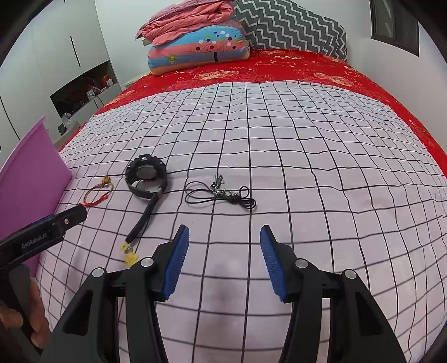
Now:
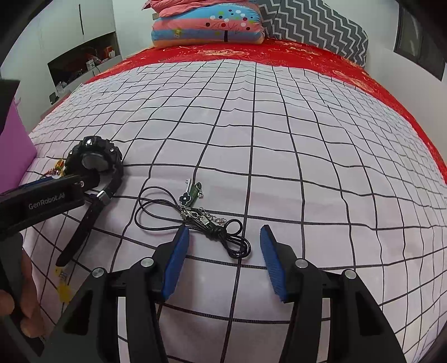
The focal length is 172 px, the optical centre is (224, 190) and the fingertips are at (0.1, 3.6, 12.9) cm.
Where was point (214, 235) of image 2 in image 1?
[234, 201]
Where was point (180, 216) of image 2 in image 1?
[213, 195]
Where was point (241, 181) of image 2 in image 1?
[246, 171]
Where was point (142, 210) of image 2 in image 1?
[188, 196]
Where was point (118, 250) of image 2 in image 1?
[175, 221]
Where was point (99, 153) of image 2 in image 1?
[151, 165]
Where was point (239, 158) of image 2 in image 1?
[242, 158]
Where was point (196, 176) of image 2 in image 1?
[218, 172]
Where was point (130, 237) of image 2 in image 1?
[184, 210]
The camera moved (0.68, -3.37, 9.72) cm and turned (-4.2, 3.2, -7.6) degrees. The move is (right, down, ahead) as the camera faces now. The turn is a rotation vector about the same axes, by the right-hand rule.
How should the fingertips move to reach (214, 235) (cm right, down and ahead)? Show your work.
In image 1: (234, 201)
Lens distortion: small
Corrected for the turn = (234, 201) rotated by (4.2, -3.2, 7.6) degrees = (224, 189)
Parallax in y = 189 - 235 = -46 px
Pixels from centre = 189 - 190 = -1 px
Depth = (focal length × move down - pixels from centre × move ahead) / parallax = (172 × (-3.37) - (-1) × 9.72) / (-46) = (-579.64 - (-9.72)) / (-46) = -569.92 / (-46) = 12.4 cm
Right of the camera = (x - centre x) × depth / focal length = (214 - 224) × 12.4 / 172 = -0.7 cm
Down from the camera = (y - centre y) × depth / focal length = (235 - 190) × 12.4 / 172 = 3.2 cm
Offset = (right, down, depth) - fingertips = (-0.7, 3.2, 12.4) - (0.1, 3.6, 12.9) = (-0.8, -0.4, -0.5) cm
Is that point where the fingertips would close? yes
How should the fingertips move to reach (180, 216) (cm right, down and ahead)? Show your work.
In image 1: (213, 195)
Lens distortion: small
Corrected for the turn = (213, 195) rotated by (4.2, -3.2, 7.6) degrees = (204, 180)
Parallax in y = 180 - 216 = -36 px
Pixels from centre = 180 - 190 = -10 px
Depth = (focal length × move down - pixels from centre × move ahead) / parallax = (172 × (-3.37) - (-10) × 9.72) / (-36) = (-579.64 - (-97.2)) / (-36) = -482.44 / (-36) = 13.4 cm
Right of the camera = (x - centre x) × depth / focal length = (180 - 224) × 13.4 / 172 = -3.4 cm
Down from the camera = (y - centre y) × depth / focal length = (216 - 190) × 13.4 / 172 = 2.0 cm
Offset = (right, down, depth) - fingertips = (-3.4, 2.0, 13.4) - (0.1, 3.6, 12.9) = (-3.5, -1.6, 0.5) cm
Is that point where the fingertips would close? maybe
